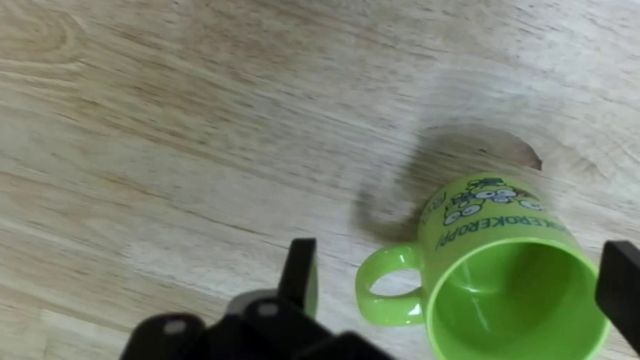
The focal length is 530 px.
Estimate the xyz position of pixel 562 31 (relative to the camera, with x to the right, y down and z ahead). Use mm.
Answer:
(134, -82, 282)

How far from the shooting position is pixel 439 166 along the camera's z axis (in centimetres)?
31.4

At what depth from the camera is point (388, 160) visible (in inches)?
12.46

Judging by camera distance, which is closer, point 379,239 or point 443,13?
point 443,13

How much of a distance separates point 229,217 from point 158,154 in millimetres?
58

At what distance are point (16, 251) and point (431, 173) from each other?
10.98 inches

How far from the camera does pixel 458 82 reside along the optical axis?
0.30 m

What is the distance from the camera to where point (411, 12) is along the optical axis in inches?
11.37

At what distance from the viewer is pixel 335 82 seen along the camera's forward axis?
1.004 ft

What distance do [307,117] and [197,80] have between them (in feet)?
0.22

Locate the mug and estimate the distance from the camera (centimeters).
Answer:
(511,308), 30.4 centimeters

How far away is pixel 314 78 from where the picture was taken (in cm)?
30.7

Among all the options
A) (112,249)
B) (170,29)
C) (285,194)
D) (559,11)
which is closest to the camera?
(559,11)

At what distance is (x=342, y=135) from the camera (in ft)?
1.03

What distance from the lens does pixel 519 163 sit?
30.8cm

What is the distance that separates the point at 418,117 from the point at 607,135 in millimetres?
111

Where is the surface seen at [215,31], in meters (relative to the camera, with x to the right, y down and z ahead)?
(-0.058, -0.083, 0.306)

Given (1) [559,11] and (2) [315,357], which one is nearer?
(2) [315,357]
